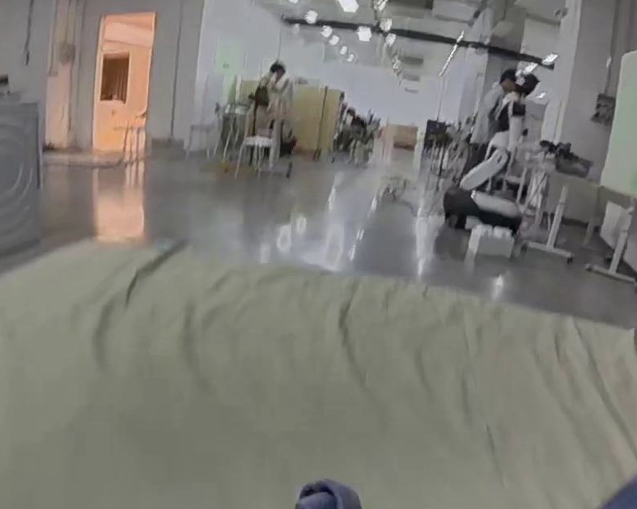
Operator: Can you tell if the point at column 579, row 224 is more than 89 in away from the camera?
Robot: Yep.
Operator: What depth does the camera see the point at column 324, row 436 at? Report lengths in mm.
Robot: 492 mm.
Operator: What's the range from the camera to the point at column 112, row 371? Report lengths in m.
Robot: That's 0.557 m.
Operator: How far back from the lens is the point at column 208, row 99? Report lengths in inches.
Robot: Somewhere near 262.7 in.
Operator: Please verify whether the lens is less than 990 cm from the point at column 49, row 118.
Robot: Yep.
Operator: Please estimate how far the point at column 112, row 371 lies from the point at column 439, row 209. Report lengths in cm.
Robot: roughly 440.3 cm
